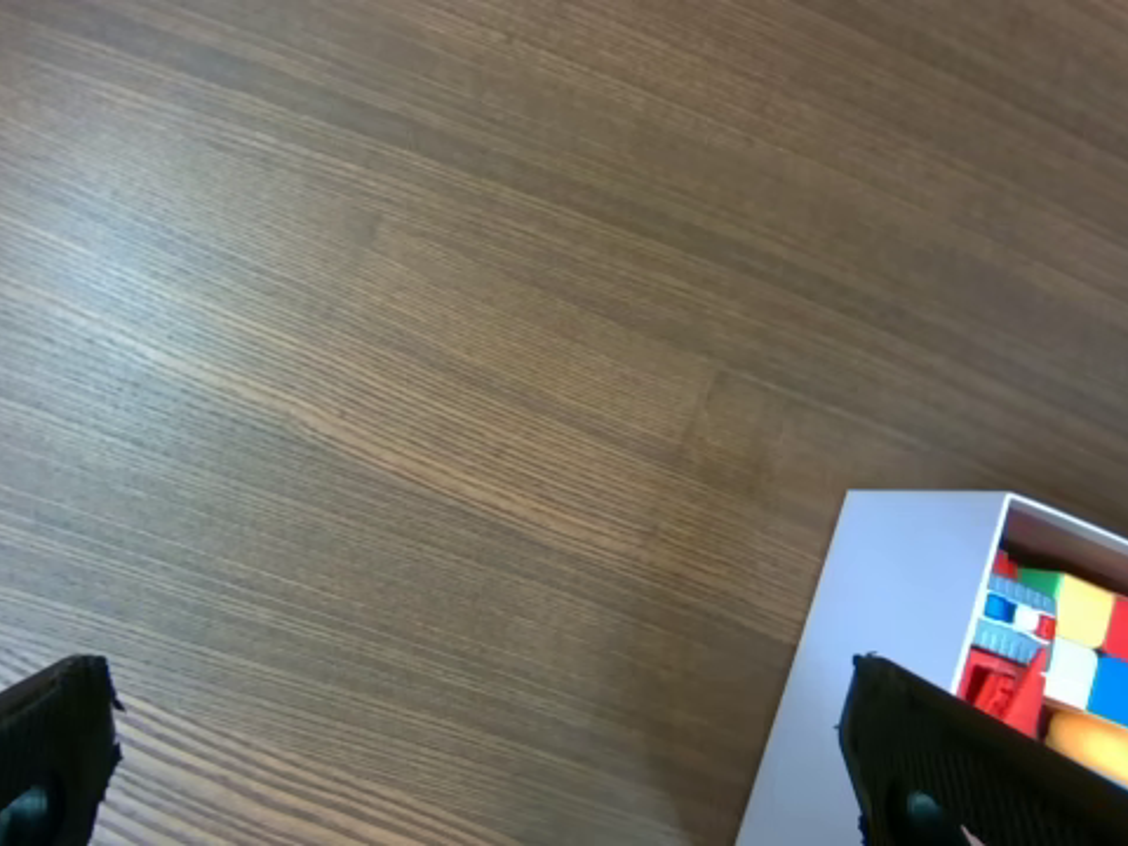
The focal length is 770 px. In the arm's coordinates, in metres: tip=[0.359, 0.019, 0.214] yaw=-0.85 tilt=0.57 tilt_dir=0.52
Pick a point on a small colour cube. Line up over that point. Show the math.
Small colour cube: pixel (1122, 680)
Going straight down, the gripper lands at: (409, 562)
Error right in the picture ≈ 0.283 m
Error up in the picture ≈ -0.043 m
Picture right, in the arm's axes = (cos(yaw), sin(yaw)) = (cos(-0.85), sin(-0.85)) = (0.660, -0.751)
Picture up, in the arm's axes = (-sin(yaw), cos(yaw)) = (0.751, 0.660)
Move = error right × picture right + error up × picture up = 0.283 × (0.660, -0.751) + (-0.043) × (0.751, 0.660) = (0.154, -0.241) m
Goal = tip + move = (0.359, 0.019) + (0.154, -0.241) = (0.513, -0.222) m
Distance to move = √(0.154² + (-0.241)²) = 0.286 m
Lined up before the move (within 0.02 m)? 0.286 ≥ 0.02, so no
